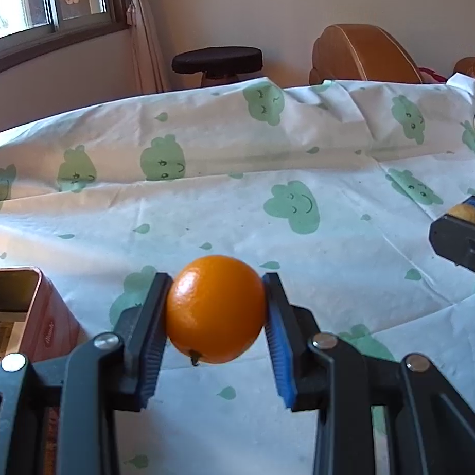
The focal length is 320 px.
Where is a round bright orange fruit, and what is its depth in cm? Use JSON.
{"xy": [214, 309], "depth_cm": 9.3}
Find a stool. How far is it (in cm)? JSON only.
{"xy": [220, 65], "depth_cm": 180.8}
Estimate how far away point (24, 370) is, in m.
0.060
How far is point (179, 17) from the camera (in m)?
2.122
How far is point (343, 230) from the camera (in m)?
0.221
